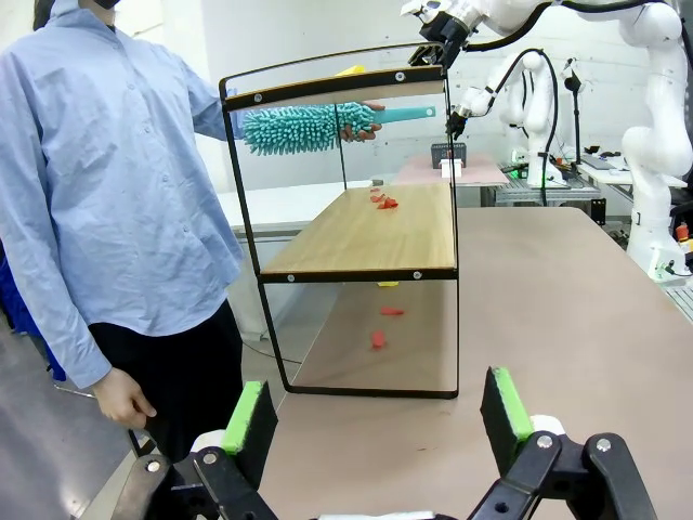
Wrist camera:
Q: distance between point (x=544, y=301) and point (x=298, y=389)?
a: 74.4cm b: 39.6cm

b

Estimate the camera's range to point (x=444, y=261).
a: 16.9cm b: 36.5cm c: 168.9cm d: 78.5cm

b

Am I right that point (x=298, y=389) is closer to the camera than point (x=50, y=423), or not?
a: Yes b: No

a

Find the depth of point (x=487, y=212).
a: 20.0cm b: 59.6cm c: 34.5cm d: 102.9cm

d

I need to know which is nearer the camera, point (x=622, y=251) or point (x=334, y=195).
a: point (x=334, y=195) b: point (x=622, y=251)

b

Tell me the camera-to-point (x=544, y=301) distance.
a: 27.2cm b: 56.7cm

b

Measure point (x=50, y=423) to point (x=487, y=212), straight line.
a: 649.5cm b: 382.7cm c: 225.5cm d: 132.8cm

c

